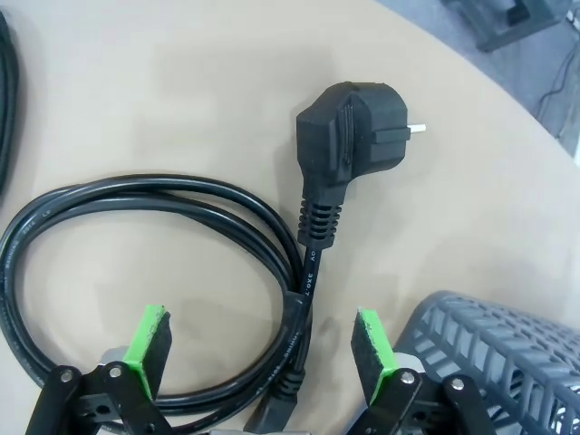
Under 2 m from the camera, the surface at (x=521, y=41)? Yes
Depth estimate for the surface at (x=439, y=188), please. 0.159 m
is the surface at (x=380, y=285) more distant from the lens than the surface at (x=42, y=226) Yes
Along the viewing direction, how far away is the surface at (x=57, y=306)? 0.136 m
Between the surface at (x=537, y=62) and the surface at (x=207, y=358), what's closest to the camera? The surface at (x=207, y=358)
